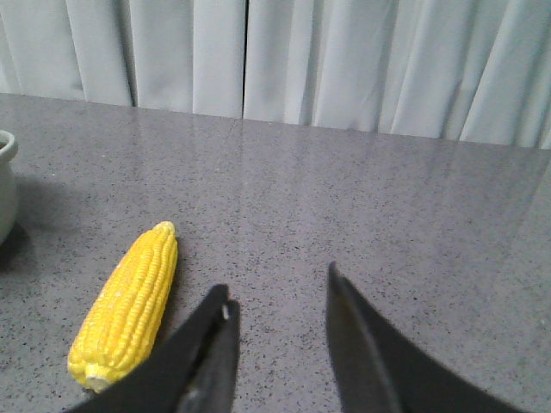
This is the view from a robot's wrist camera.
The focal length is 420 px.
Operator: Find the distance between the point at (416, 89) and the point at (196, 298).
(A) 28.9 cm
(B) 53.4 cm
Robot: B
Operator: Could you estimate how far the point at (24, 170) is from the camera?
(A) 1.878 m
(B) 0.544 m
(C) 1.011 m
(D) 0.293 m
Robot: B
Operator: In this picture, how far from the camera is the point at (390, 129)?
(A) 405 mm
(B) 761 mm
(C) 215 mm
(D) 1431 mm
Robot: B
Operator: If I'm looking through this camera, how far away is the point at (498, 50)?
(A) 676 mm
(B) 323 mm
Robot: A
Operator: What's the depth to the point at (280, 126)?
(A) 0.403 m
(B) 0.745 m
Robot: B
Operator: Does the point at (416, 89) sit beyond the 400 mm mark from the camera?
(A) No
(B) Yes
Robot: B
